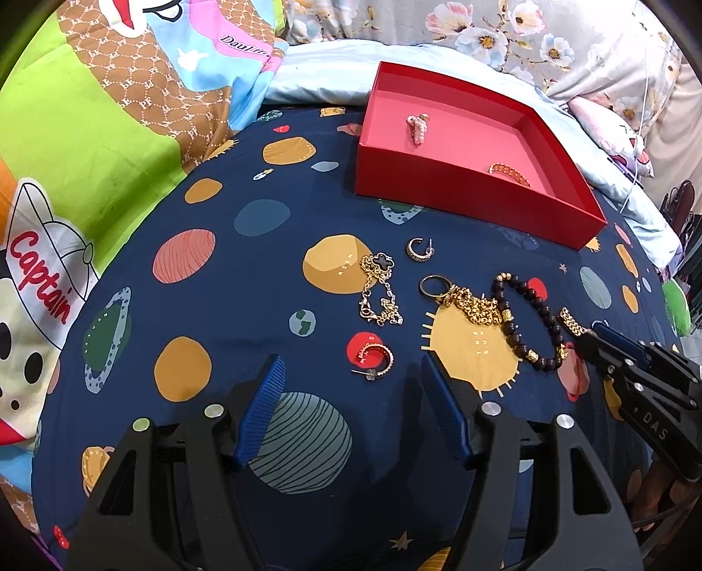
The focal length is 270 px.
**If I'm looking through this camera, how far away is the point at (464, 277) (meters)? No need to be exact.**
0.17 m

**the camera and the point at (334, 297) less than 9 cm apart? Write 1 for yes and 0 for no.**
0

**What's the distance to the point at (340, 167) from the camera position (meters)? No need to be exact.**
0.23 m

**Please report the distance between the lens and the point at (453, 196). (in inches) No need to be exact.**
7 in

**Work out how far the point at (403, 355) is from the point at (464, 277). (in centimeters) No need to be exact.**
7 cm

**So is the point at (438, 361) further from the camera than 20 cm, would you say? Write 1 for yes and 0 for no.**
0

